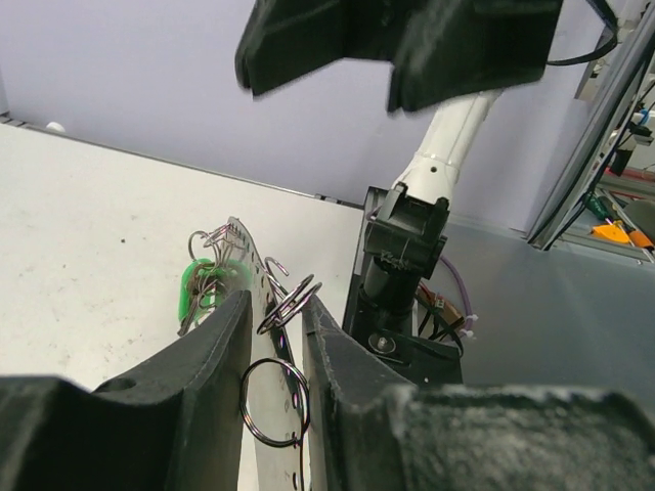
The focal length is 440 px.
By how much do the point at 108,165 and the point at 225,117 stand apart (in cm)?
21.5

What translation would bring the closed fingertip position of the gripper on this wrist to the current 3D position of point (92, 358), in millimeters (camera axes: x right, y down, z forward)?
(-210, 90, 259)

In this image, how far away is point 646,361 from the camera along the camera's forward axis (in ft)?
1.892

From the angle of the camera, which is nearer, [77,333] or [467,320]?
[77,333]

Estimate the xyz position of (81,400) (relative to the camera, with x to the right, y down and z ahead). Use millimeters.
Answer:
(-19, 12, 32)

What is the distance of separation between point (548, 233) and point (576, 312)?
0.163 metres

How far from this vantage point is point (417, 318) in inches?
22.19

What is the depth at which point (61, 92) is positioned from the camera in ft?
2.602

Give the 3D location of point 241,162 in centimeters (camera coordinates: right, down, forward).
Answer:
(-16.2, -15.5, 81.3)

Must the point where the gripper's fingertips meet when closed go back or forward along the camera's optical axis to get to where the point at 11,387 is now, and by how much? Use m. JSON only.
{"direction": "back", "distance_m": 0.117}

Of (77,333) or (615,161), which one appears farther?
(615,161)

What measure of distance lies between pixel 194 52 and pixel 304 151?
24.6cm

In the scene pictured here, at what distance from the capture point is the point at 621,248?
82.7cm

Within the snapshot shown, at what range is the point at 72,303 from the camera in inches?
17.98

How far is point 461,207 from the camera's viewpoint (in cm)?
79.6

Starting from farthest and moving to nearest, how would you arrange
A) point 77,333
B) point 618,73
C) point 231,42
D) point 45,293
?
1. point 231,42
2. point 618,73
3. point 45,293
4. point 77,333

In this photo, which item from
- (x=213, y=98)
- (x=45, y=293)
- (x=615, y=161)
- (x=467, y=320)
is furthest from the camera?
(x=615, y=161)

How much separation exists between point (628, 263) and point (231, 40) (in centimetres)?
76.2

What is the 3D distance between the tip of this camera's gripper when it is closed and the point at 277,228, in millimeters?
515

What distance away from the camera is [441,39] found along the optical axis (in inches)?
4.61

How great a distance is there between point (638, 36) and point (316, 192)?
0.508 meters

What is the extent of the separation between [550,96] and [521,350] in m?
0.384

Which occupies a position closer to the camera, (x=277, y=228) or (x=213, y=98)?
(x=277, y=228)

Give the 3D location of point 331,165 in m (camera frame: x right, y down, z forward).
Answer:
(0.004, -0.142, 0.791)

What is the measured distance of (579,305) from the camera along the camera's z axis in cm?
65.3

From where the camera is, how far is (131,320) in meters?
0.455

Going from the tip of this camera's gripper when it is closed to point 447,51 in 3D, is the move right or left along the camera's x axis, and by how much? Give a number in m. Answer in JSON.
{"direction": "right", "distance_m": 0.049}
